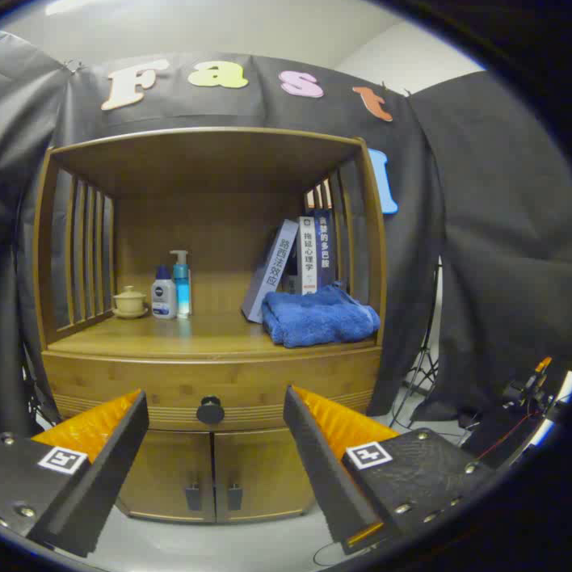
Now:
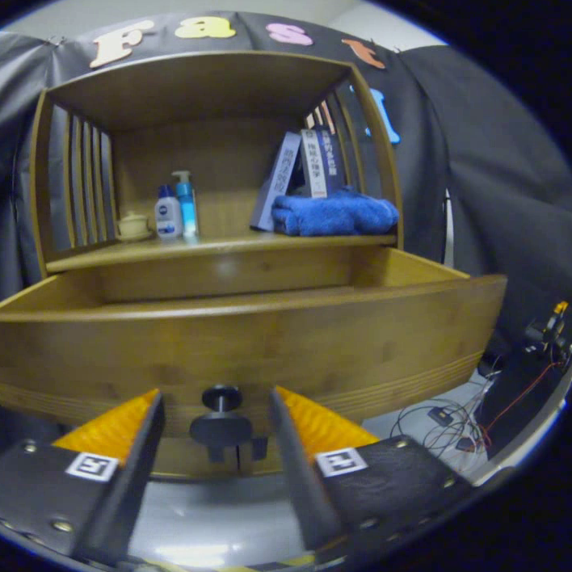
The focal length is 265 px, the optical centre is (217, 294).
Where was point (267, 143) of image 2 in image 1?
[265, 222]
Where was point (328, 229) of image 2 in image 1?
[310, 341]
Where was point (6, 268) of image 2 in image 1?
[3, 319]
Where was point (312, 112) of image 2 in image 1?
[313, 189]
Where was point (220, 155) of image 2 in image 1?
[219, 233]
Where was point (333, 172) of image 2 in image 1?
[325, 264]
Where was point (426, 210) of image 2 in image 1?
[415, 285]
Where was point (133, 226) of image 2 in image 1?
[129, 304]
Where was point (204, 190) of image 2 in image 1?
[200, 270]
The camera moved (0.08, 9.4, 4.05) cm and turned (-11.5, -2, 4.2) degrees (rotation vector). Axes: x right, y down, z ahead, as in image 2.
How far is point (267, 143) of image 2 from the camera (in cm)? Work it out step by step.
Same point in image 1: (265, 222)
Lens distortion: too large to triangulate
Depth ≈ 60.2 cm
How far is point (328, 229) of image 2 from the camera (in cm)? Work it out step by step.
Same point in image 1: (310, 341)
Lens distortion: too large to triangulate
Depth ≈ 32.6 cm
